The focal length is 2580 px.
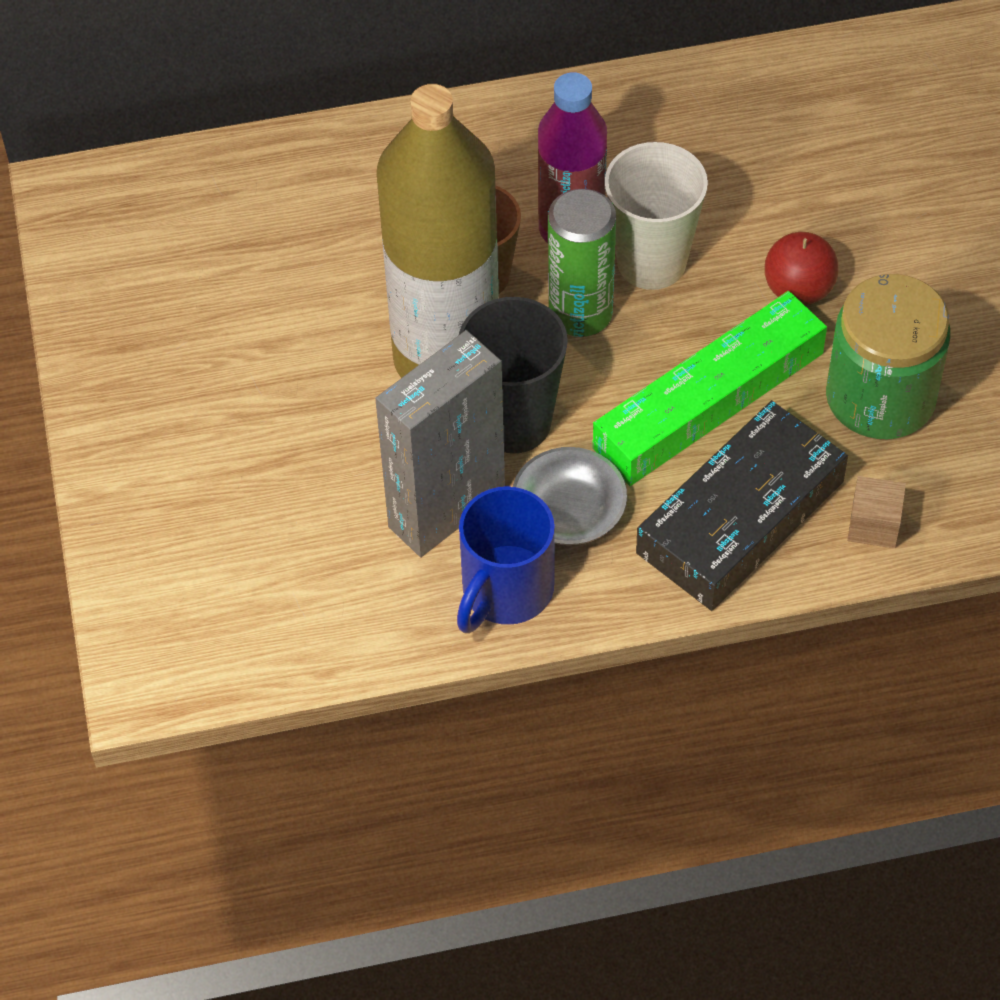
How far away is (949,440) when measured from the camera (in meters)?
2.056

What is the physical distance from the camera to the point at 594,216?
2.013 metres

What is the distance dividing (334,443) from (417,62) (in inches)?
19.49

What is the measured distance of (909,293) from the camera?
199.5 cm

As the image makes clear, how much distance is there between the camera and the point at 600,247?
201.7 cm

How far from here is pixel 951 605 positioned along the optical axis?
2.992 m

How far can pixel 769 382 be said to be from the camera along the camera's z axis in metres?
2.072

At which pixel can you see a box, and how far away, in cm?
[709,387], 203.9 cm

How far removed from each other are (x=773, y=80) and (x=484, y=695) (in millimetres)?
935

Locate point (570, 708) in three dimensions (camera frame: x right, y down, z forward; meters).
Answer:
(0.080, 0.237, 2.929)

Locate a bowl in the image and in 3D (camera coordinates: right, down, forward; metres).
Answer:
(576, 492), at (0.060, -0.006, 2.031)

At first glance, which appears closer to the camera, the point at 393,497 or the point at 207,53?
the point at 393,497

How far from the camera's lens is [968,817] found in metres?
1.521

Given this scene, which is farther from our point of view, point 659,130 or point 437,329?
point 659,130

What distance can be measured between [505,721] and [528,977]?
1.378 meters

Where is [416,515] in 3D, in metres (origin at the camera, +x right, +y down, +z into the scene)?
(-0.063, 0.012, 1.953)

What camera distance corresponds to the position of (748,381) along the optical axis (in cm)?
204.5

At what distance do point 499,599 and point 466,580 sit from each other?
0.102 ft

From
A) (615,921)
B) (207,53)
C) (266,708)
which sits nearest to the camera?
(615,921)
